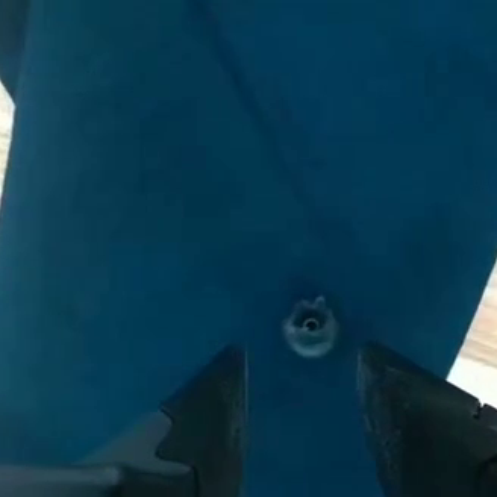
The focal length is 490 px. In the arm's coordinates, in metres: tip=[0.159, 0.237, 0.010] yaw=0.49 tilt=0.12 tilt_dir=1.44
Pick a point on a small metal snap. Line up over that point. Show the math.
Small metal snap: pixel (308, 328)
Going straight down, the gripper lands at: (290, 325)
Gap right in the image ~ 0.005 m
Gap up in the image ~ -0.001 m
Image right, in the arm's axes = (cos(yaw), sin(yaw)) = (cos(0.49), sin(0.49)) = (0.882, 0.471)
Image up, in the arm's axes = (-sin(yaw), cos(yaw)) = (-0.471, 0.882)
Move = gap right * image right + gap up * image up = 0.005 * (0.882, 0.471) + (-0.001) * (-0.471, 0.882) = (0.005, 0.001) m
Goal = tip + move = (0.159, 0.237) + (0.005, 0.001) = (0.164, 0.238) m
Length of the move = sqrt(0.005**2 + 0.001**2) = 0.005 m
Lined up before the move (within 0.02 m)? 0.005 < 0.02, so yes
